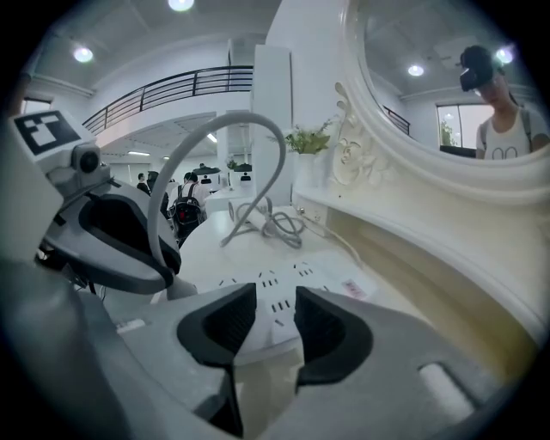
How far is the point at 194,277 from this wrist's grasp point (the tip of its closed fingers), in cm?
12.6

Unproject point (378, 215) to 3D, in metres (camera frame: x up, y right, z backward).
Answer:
(0.007, 0.129, -0.138)

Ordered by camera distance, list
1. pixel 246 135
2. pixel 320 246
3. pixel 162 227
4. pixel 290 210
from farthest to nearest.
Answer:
pixel 246 135 > pixel 290 210 > pixel 320 246 > pixel 162 227

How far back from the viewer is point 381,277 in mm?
151

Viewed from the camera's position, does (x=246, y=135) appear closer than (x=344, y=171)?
No

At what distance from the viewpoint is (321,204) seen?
0.855 feet

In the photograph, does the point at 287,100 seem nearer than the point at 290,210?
No

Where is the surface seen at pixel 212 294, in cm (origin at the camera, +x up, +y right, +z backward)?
(-5.3, -4.5, -7.9)

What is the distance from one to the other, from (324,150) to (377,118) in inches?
9.62

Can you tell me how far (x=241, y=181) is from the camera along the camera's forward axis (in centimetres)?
218.6

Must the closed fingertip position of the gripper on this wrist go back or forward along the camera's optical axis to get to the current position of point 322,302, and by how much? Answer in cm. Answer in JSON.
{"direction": "back", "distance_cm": 3.3}

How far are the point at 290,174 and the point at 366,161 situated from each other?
26.04 inches

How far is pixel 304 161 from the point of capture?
0.421 m

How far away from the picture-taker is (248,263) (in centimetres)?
19.8

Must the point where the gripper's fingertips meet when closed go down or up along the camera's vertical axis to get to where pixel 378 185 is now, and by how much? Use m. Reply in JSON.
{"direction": "up", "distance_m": 0.127}

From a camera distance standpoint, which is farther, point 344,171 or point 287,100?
point 287,100

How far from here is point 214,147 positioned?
389.5 centimetres

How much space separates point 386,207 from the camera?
0.204 metres

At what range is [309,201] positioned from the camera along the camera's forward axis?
0.981 ft

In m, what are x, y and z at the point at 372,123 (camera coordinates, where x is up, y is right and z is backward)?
(0.202, 0.200, -0.193)

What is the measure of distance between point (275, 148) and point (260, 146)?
0.097 meters

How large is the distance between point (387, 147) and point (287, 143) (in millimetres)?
339

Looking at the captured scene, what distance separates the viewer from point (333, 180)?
37.4cm

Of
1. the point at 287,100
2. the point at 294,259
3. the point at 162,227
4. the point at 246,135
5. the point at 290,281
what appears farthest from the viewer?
the point at 246,135

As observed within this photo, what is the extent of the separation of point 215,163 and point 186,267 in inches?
191.63

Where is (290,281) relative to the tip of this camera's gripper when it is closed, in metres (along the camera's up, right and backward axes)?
(-0.012, 0.023, -0.023)

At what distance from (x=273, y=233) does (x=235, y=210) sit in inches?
5.17
